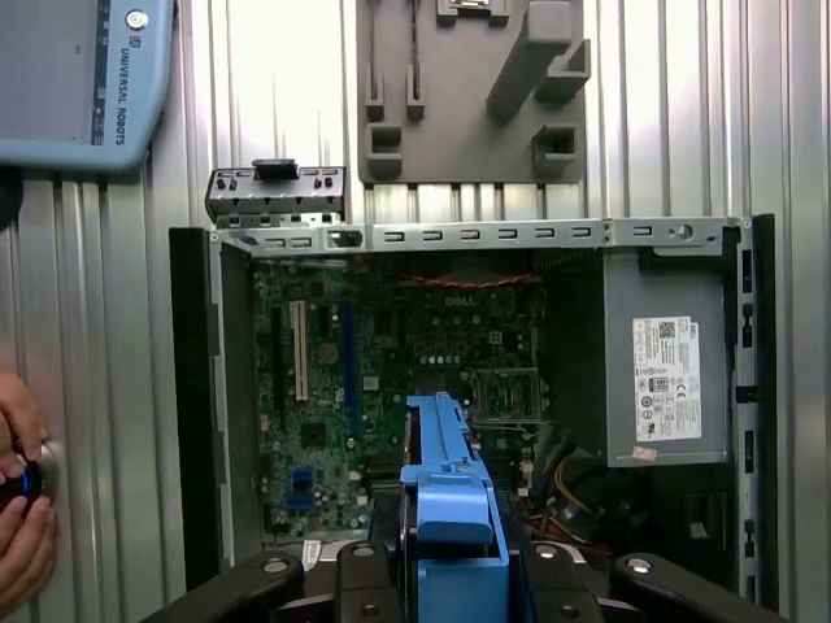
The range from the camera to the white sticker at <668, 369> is 32.1 cm.
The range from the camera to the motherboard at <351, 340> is 44.7 cm.
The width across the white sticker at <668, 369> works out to 4.1 cm.
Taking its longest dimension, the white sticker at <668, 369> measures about 7.6 cm.
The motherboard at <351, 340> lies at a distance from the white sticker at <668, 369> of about 24.9 cm.
